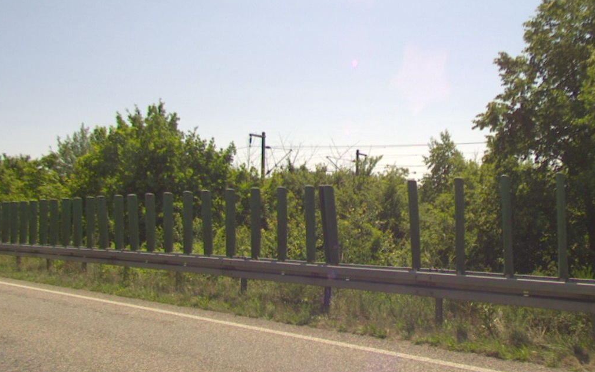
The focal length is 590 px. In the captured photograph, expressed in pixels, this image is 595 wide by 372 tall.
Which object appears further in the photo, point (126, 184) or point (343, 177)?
point (343, 177)

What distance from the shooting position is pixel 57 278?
13.8 meters

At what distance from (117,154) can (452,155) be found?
1380 cm

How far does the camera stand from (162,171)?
869 inches

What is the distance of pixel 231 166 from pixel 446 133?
9.54 metres

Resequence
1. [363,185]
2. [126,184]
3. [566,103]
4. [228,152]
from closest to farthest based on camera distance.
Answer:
[566,103]
[126,184]
[228,152]
[363,185]

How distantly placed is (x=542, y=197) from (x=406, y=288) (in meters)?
6.13

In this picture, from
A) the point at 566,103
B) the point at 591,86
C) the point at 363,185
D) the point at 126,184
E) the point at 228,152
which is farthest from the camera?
the point at 363,185

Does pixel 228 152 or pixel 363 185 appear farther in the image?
pixel 363 185

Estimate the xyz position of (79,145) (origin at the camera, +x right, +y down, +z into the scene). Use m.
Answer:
(-15.86, -2.85, 44.19)

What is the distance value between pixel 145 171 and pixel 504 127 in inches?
554

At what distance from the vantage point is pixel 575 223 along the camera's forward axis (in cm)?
1303

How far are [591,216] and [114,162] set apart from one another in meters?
18.6

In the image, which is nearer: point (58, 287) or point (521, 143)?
point (58, 287)

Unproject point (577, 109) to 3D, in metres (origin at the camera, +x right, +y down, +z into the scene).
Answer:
(5.80, -1.52, 11.86)

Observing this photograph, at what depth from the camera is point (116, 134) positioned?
2438cm

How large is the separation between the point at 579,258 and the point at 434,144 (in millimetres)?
12988

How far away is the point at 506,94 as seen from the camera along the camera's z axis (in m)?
13.5

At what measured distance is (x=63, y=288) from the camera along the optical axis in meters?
12.6

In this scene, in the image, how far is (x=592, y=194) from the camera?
1143 cm

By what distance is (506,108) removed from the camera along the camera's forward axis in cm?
1309

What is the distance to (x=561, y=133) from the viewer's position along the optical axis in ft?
43.3

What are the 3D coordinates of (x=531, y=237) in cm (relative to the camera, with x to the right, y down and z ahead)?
(572, 124, 1402)
